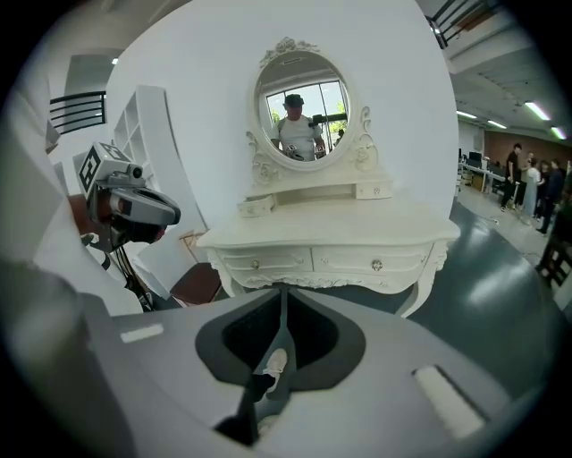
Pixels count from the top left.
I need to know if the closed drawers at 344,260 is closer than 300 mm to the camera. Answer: No.
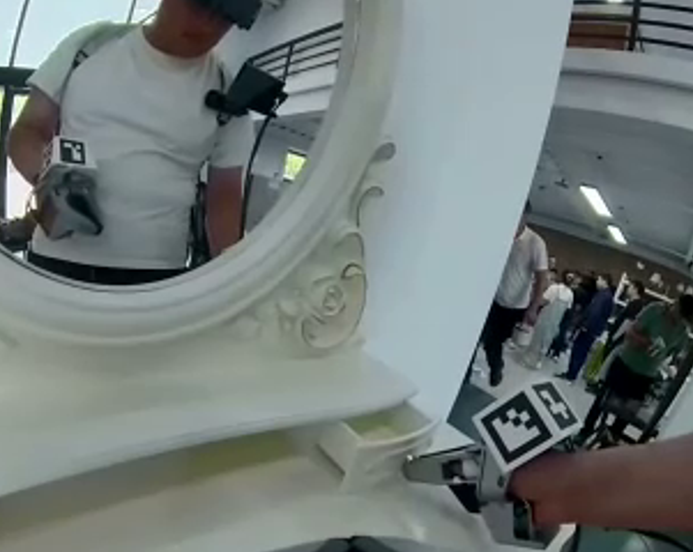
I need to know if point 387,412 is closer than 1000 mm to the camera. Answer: Yes.
